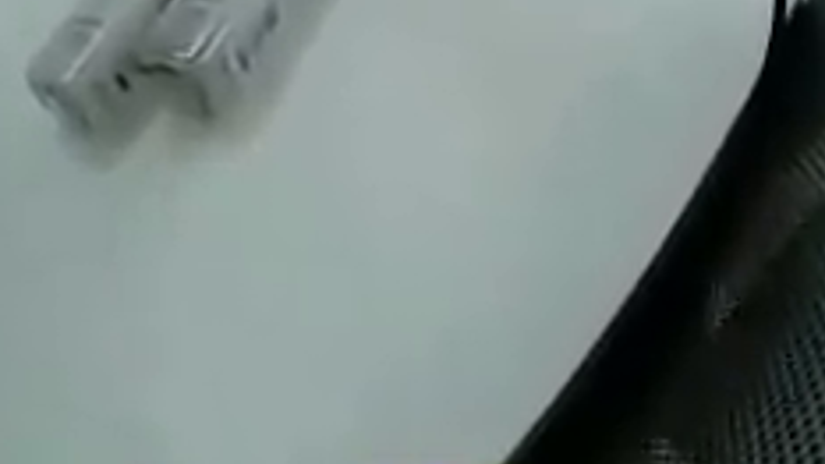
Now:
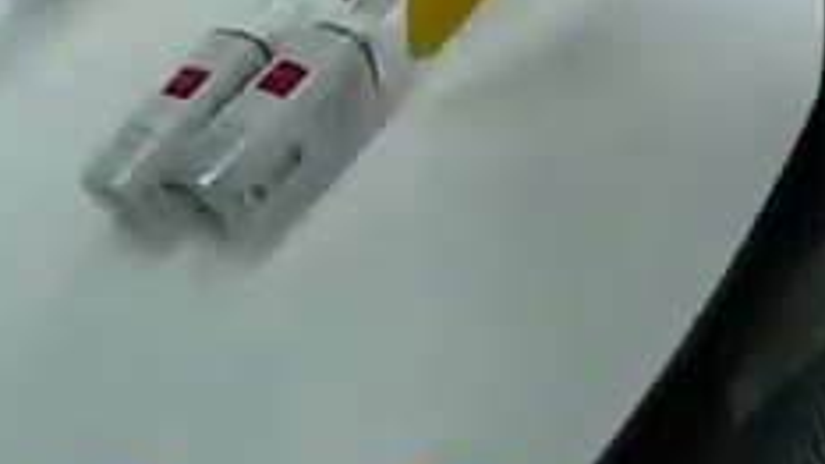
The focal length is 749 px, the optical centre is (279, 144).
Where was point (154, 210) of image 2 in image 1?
[106, 104]
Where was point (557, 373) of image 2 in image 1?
[534, 269]
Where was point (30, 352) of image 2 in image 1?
out of view
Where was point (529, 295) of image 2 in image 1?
[502, 187]
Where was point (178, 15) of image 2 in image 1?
out of view
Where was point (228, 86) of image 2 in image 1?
out of view
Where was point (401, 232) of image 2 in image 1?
[364, 121]
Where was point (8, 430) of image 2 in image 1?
out of view
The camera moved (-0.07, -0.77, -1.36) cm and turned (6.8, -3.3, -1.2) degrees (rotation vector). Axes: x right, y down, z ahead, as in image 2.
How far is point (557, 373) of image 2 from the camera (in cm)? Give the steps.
Same point in image 1: (534, 269)
Lens distortion: too large to triangulate
Depth by eye ~ 18.5 cm
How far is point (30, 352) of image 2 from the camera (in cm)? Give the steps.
Same point in image 1: out of view, so can't triangulate
Depth by eye ~ 24.8 cm
